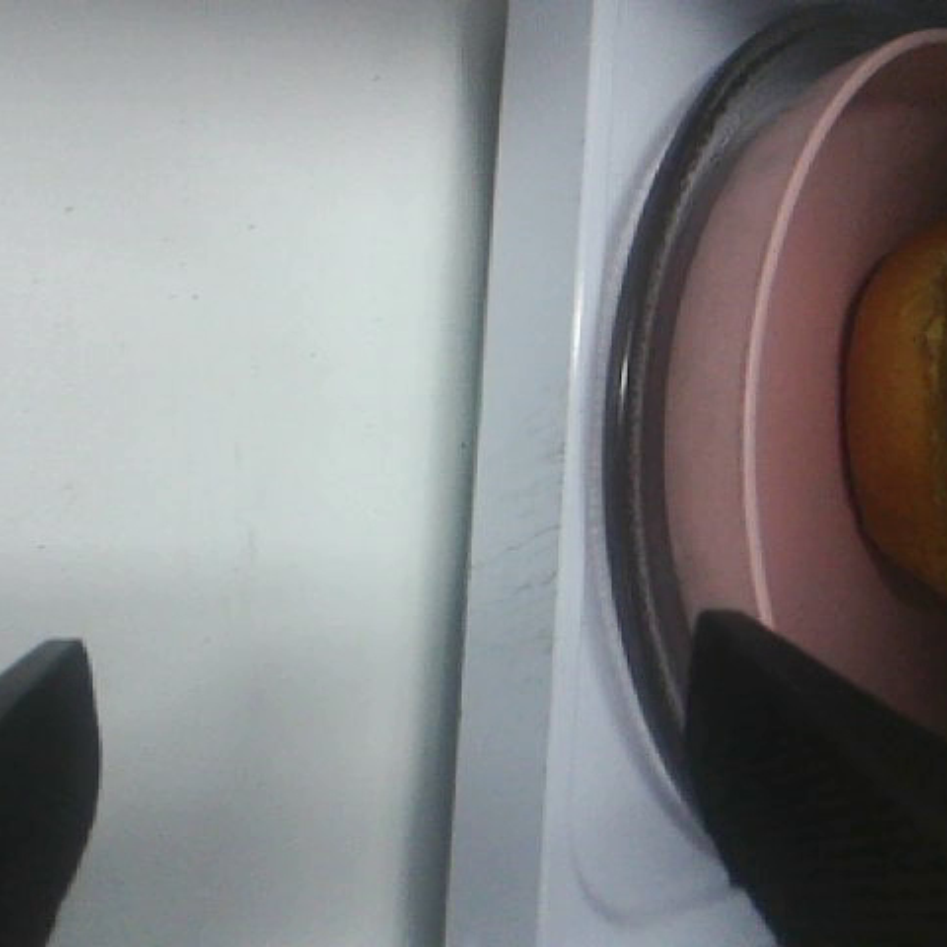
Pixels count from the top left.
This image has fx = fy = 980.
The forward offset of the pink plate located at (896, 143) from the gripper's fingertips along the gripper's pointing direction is 17 centimeters.
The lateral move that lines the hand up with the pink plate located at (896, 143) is 14 centimeters to the right.
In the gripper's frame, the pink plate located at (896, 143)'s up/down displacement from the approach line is 5 centimeters up.
